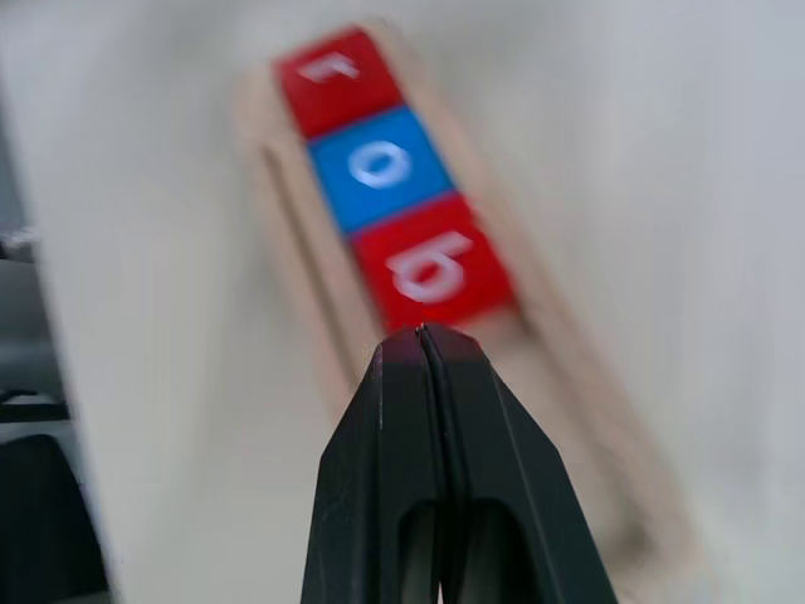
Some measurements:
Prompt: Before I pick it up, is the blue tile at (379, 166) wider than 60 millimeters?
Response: no

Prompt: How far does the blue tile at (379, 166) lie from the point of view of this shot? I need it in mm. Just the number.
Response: 135

